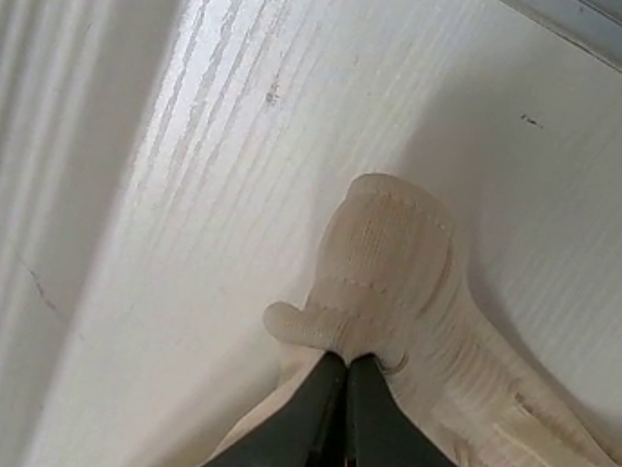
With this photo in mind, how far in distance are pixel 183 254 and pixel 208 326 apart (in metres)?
0.026

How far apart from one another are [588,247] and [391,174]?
6.1 centimetres

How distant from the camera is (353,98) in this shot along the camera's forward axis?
0.634 ft

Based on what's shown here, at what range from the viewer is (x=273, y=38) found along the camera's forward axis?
0.190m

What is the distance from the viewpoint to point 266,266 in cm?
21.7

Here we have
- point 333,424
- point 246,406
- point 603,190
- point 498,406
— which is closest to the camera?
point 333,424

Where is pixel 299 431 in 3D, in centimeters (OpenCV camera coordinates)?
(-0.2, 2.7, 9.6)

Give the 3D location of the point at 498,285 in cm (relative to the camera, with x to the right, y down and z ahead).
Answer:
(5.6, 1.5, 20.8)

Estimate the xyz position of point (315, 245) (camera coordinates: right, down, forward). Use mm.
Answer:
(2, 4, 212)

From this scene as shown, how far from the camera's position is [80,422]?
0.252 metres

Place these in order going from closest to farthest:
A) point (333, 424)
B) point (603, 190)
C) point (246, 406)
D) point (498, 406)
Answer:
point (333, 424) < point (603, 190) < point (498, 406) < point (246, 406)

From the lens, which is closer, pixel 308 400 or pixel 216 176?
pixel 308 400

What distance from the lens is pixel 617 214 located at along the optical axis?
19.4 centimetres

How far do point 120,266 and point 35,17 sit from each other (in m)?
0.074

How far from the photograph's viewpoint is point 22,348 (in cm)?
24.2

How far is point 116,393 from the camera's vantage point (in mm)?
245

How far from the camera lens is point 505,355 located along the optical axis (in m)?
0.213

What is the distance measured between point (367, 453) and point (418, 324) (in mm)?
98

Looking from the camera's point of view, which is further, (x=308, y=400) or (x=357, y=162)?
(x=357, y=162)

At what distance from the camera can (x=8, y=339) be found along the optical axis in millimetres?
242

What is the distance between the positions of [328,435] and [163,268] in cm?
13.7

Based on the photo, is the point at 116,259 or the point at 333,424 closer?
the point at 333,424
